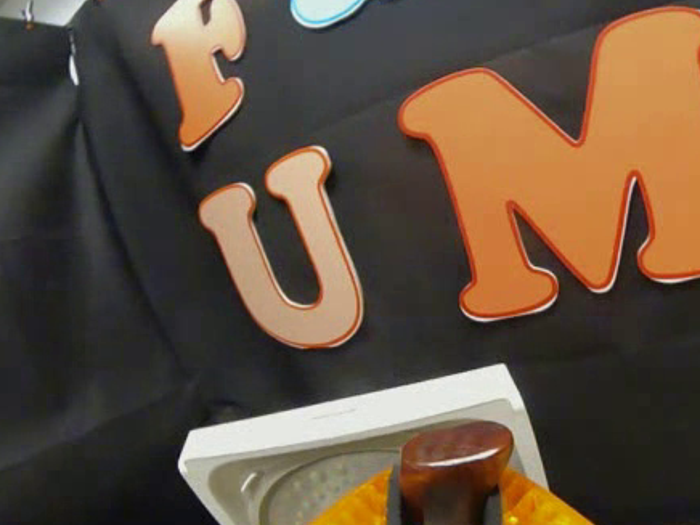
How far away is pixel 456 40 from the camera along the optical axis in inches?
20.41

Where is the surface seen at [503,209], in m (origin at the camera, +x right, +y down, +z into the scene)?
(0.161, -0.063, 0.523)

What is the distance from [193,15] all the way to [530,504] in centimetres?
91.0

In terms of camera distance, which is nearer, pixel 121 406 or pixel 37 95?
pixel 121 406

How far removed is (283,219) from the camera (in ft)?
2.362

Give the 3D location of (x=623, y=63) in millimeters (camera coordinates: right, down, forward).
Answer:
(262, -223, 418)

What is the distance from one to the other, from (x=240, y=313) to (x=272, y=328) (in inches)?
3.86

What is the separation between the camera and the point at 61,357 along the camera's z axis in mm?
780

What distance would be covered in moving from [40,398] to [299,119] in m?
0.652

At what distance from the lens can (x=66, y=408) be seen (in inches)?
29.19

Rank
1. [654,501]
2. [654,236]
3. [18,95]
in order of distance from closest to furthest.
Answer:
[654,236]
[654,501]
[18,95]

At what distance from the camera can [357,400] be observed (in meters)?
0.291

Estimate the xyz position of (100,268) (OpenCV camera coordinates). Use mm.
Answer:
(-486, 19, 915)

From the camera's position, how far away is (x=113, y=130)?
3.117 feet

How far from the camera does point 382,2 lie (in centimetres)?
56.3

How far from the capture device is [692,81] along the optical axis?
38.4cm

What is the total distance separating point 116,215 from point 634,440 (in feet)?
3.199

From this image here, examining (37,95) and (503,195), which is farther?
(37,95)

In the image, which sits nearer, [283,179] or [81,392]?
[283,179]

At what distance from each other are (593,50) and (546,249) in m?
0.243

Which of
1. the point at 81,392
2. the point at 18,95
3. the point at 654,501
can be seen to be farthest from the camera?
the point at 18,95

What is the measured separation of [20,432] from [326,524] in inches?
31.53

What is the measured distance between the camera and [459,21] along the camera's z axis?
1.678ft
